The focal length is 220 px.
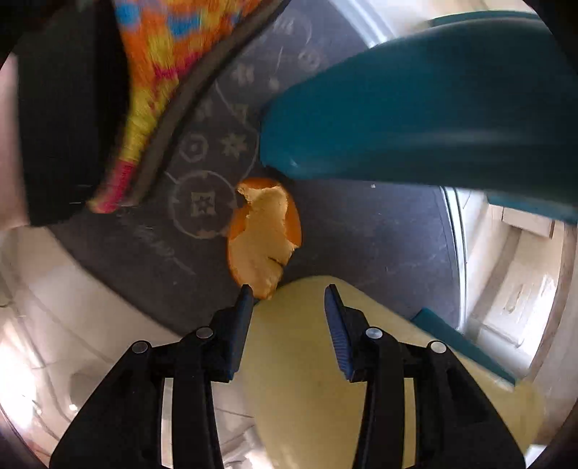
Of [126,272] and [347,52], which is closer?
[126,272]

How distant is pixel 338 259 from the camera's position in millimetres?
269

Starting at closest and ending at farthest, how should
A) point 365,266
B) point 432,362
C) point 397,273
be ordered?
point 432,362, point 365,266, point 397,273

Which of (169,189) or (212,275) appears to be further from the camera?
(212,275)

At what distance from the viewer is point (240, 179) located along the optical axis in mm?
197

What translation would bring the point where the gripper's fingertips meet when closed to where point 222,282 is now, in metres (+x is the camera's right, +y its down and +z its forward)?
(-0.067, 0.015, 0.088)

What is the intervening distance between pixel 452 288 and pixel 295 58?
61.5cm

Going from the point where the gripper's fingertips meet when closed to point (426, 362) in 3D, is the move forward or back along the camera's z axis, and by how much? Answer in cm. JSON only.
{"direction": "back", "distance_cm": 6.6}

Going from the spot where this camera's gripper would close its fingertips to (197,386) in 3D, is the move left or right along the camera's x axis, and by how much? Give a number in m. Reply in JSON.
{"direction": "left", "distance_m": 0.028}

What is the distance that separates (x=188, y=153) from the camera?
170 millimetres

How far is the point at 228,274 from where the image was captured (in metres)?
0.218

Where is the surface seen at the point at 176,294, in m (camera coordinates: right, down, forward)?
(-0.114, 0.062, 0.201)

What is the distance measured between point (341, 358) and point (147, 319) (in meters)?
0.214

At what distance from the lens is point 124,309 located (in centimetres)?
18.1

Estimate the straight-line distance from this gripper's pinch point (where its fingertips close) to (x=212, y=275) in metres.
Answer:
0.111

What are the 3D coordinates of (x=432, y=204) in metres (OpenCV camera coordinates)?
(0.252, -0.053, 0.324)

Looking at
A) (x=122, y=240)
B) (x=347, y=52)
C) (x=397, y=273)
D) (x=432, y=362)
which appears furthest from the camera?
(x=397, y=273)

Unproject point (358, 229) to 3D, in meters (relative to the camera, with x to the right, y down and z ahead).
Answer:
(0.089, -0.006, 0.269)

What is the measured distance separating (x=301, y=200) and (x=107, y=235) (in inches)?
7.82

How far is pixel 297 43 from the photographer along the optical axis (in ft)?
0.569

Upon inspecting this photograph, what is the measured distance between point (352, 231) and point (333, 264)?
0.156 ft

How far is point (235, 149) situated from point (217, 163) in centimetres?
2.1

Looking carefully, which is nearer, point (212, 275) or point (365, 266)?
point (212, 275)

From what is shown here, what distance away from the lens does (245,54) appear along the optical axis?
157 mm

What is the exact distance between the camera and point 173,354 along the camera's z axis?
0.071 metres

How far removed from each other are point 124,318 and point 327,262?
24.7cm

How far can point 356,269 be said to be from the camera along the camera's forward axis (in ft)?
0.942
